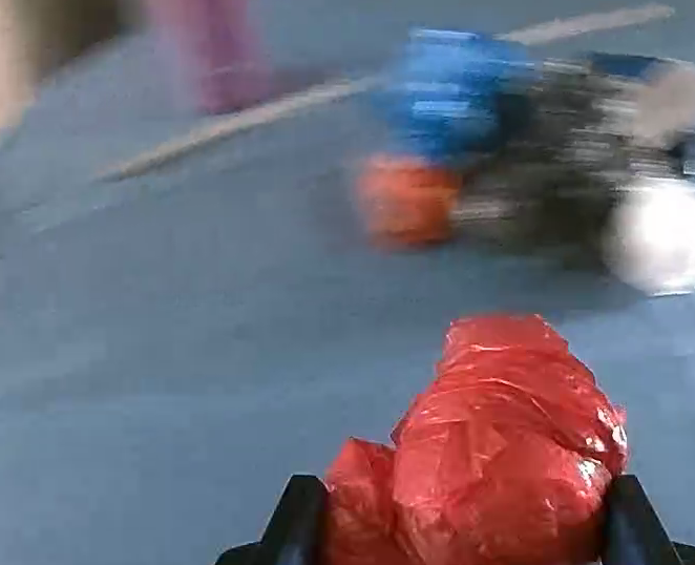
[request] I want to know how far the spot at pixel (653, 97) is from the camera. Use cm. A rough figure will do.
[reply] 31 centimeters from the camera.
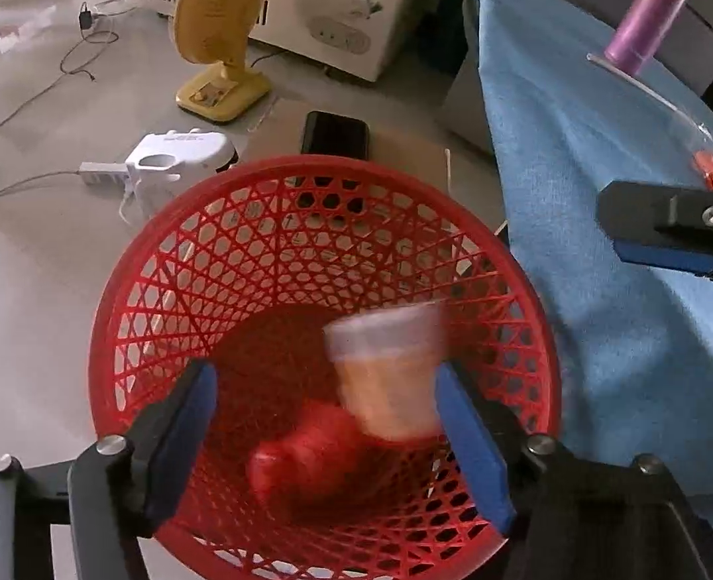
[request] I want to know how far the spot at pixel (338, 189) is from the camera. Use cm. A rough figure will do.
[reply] 24 centimeters from the camera.
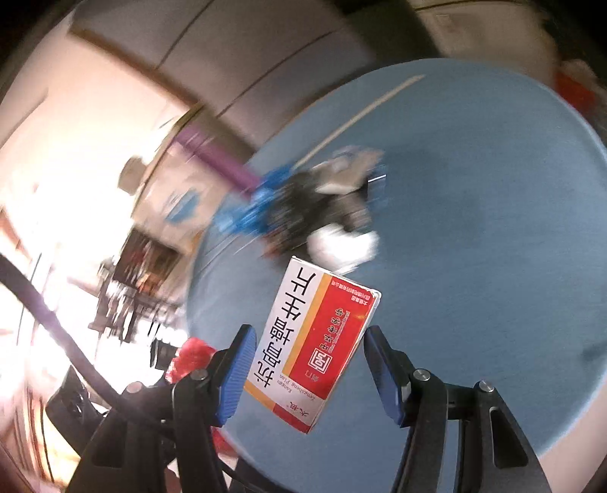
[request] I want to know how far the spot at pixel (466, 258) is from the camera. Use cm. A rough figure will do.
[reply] 18 centimeters from the camera.
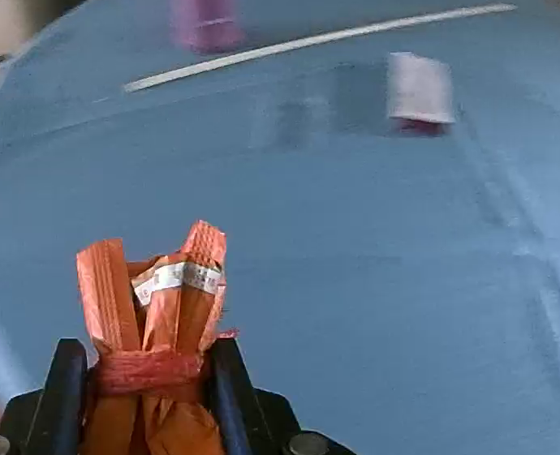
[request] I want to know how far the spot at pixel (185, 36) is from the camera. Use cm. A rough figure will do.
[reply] 48 centimeters from the camera.
